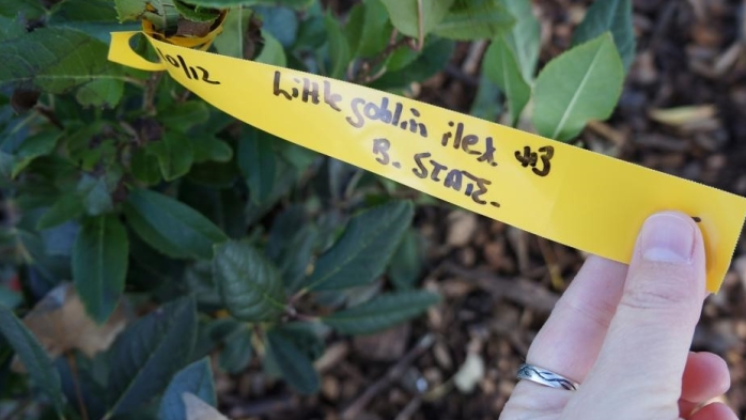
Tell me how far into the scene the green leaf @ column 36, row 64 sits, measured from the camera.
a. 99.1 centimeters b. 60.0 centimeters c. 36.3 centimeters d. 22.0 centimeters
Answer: c
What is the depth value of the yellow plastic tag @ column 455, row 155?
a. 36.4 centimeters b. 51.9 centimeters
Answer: a
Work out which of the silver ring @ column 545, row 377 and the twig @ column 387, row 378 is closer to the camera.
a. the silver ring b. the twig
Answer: a
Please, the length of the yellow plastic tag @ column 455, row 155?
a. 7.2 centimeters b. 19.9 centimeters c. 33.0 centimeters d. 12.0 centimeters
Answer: b
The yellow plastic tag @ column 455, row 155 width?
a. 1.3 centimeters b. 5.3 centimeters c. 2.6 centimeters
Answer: c
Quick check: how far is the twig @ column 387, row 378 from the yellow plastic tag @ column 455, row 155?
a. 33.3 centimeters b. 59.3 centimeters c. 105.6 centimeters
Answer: a
